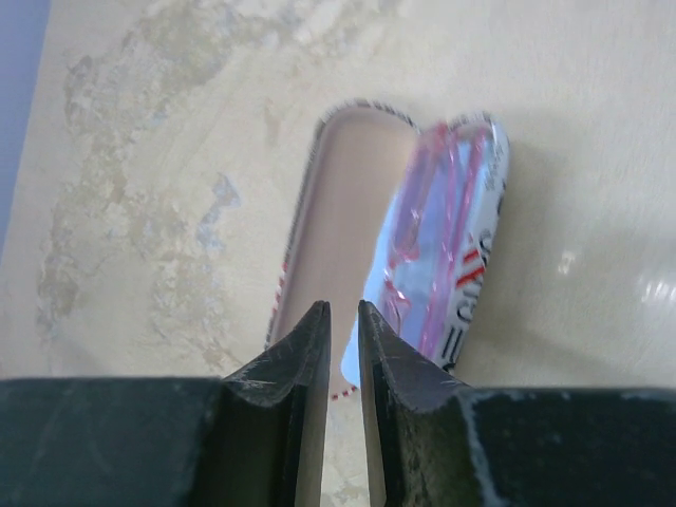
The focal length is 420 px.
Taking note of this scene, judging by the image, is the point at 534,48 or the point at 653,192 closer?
the point at 653,192

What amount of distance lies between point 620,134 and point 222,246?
25.4 cm

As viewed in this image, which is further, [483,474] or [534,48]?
[534,48]

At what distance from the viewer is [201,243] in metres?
0.32

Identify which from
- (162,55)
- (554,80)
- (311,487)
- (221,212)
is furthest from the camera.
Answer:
(162,55)

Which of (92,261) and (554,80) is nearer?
(554,80)

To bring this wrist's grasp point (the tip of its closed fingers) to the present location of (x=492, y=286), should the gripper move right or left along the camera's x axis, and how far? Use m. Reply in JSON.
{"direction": "right", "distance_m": 0.075}

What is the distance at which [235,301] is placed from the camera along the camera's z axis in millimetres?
301

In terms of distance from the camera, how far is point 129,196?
372 mm

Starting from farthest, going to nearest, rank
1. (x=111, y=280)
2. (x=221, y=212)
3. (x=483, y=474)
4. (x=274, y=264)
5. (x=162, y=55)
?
(x=111, y=280) > (x=162, y=55) > (x=221, y=212) > (x=274, y=264) > (x=483, y=474)

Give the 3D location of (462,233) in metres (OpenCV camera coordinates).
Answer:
(0.049, -0.011, 0.175)

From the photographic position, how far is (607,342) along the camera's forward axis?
7.23 inches

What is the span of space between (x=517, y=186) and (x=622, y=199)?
0.05 meters

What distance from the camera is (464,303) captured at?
0.564 feet

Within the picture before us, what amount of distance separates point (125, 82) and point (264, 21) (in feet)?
0.56

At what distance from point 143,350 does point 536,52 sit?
1.170 feet

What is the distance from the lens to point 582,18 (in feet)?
0.64

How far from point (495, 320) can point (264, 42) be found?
0.24 m

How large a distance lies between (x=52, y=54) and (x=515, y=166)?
516 mm

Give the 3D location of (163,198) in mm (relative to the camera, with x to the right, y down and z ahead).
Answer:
(-154, -52, 348)

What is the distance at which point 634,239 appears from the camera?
18.0 cm

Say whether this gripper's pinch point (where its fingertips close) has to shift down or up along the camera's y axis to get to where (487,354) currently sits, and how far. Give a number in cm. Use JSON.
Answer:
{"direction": "down", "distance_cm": 3.0}

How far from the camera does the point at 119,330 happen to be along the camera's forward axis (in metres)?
0.37

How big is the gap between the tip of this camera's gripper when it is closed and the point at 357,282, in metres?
0.10

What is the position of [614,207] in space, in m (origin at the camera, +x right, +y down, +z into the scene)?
(0.120, -0.024, 0.185)

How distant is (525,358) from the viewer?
0.20 metres

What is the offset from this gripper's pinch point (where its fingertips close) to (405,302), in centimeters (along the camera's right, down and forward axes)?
(2.8, 0.2, 4.2)
